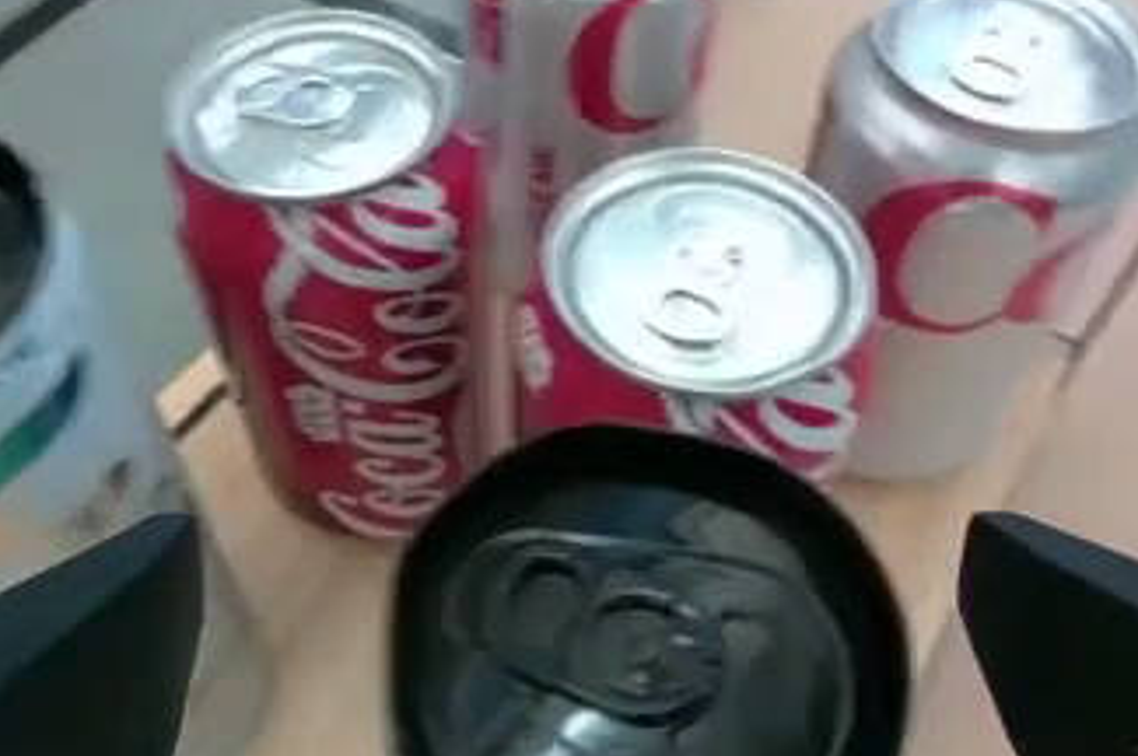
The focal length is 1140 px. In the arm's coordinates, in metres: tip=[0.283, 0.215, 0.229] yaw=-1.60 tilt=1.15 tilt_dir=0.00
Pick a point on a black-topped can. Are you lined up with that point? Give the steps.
Black-topped can: at (642, 645)
Going straight down, the gripper lands at: (583, 643)
Error right in the image: about 0.007 m
Error up in the image: about 0.000 m
Image right, in the arm's axes = (cos(yaw), sin(yaw)) = (cos(-1.60), sin(-1.60)) = (-0.029, -1.000)
Image up, in the arm's axes = (-sin(yaw), cos(yaw)) = (1.000, -0.029)
Move = error right * image right + error up * image up = 0.007 * (-0.029, -1.000) + 0.000 * (1.000, -0.029) = (0.000, -0.007) m
New position = tip + move = (0.283, 0.215) + (0.000, -0.007) = (0.283, 0.208) m
Distance to move = sqrt(0.000^2 + (-0.007)^2) = 0.007 m
Lined up (within 0.02 m)? 0.007 < 0.02, so yes
